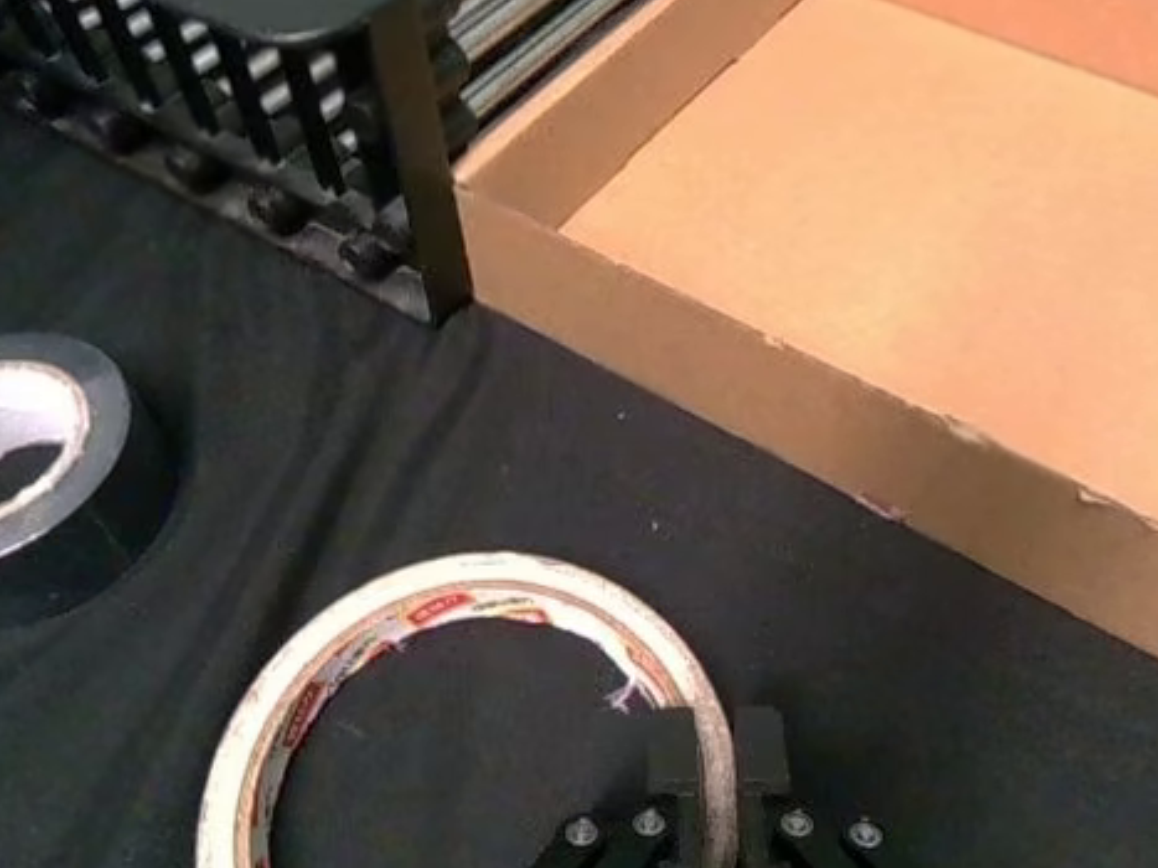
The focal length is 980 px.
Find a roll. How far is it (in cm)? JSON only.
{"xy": [16, 407], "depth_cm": 21.6}
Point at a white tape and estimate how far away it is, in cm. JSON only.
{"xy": [521, 589], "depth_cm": 19.8}
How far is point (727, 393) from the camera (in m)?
0.220
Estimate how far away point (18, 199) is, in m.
0.277
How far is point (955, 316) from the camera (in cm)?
25.5
